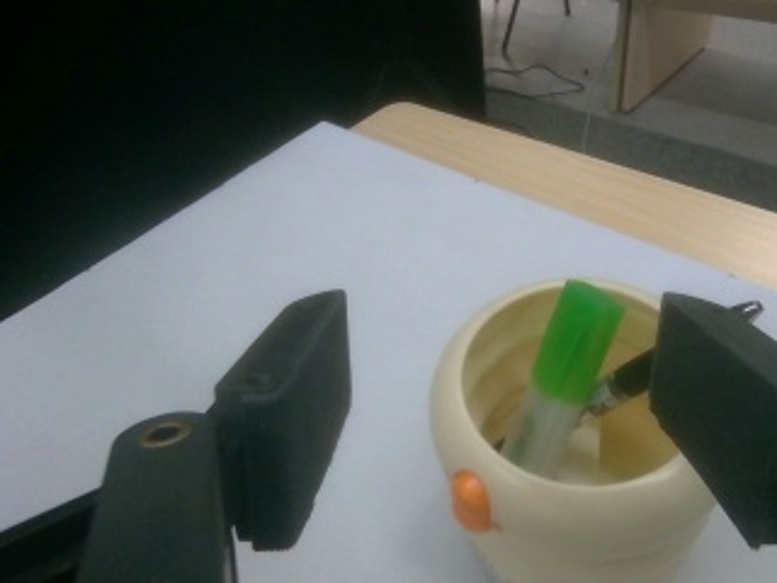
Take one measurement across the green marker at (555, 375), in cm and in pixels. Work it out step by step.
Physical span ≈ 2.2 cm
Edges: (533, 367), (592, 389)
Span in pixels = sqrt((592 - 533)^2 + (389 - 367)^2) = 63 px
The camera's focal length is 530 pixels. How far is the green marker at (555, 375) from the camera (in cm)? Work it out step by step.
Distance = focal length * physical span / span in pixels = 530 * 2.2 / 63 = 18.5 cm
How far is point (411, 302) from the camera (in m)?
0.34
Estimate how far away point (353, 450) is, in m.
0.28
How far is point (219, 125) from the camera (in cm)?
82.6
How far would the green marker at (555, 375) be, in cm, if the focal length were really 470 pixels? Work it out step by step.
Distance = focal length * physical span / span in pixels = 470 * 2.2 / 63 = 16.4 cm
